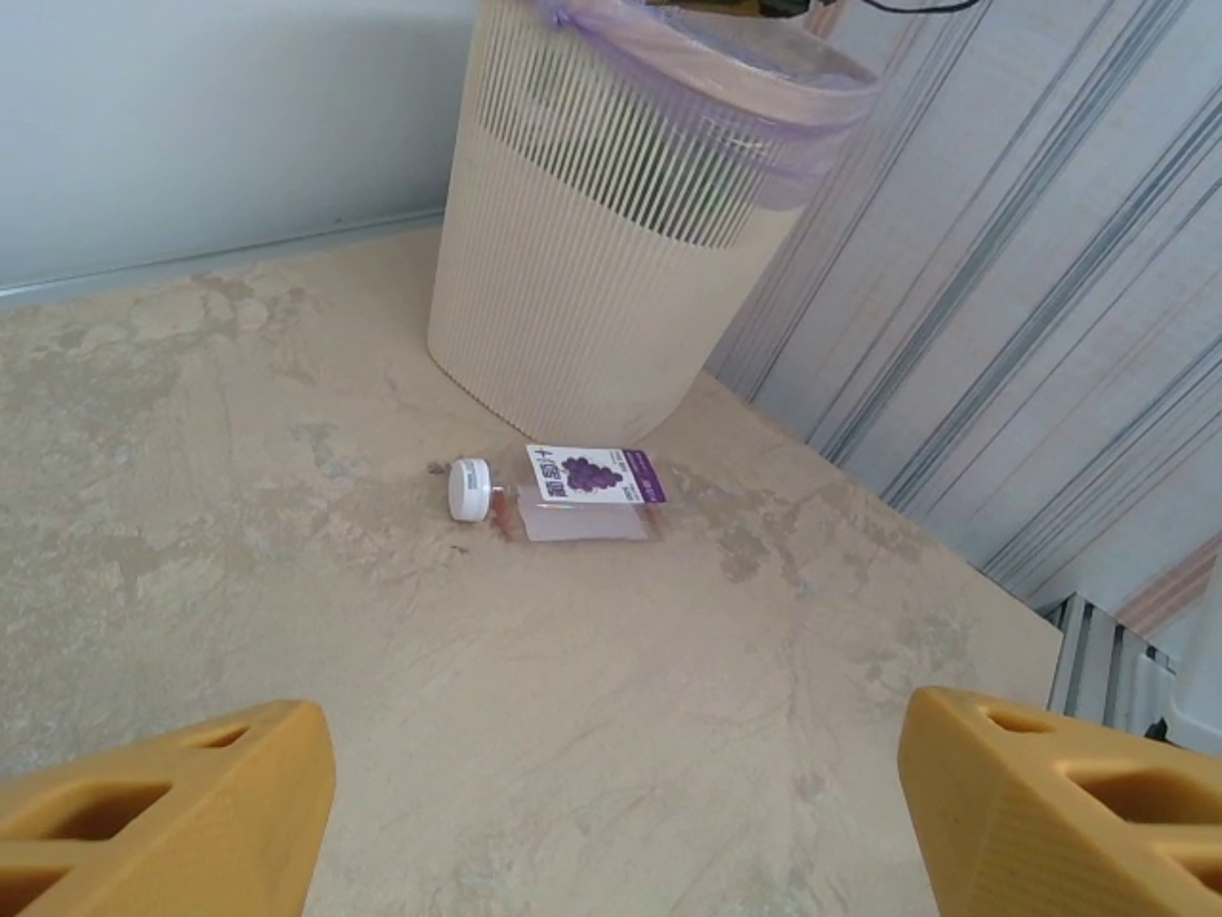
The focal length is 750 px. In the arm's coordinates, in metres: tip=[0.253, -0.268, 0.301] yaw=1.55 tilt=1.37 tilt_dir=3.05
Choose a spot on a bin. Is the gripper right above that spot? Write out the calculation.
Bin: at (575, 287)
Spot straight below the gripper: below the picture
Offset right in the picture ~ 0.020 m
Offset up in the picture ~ 0.383 m
Picture right, in the arm's axes = (cos(yaw), sin(yaw)) = (cos(1.55), sin(1.55)) = (0.021, 1.000)
Picture up, in the arm's axes = (-sin(yaw), cos(yaw)) = (-1.000, 0.021)
Move = offset right * picture right + offset up * picture up = 0.020 * (0.021, 1.000) + 0.383 * (-1.000, 0.021) = (-0.383, 0.028) m
Target = tip + move = (0.253, -0.268) + (-0.383, 0.028) = (-0.130, -0.240) m
Length of the move = sqrt((-0.383)**2 + 0.028**2) = 0.384 m
Lined up (within 0.02 m)? 0.384 >= 0.02, so no
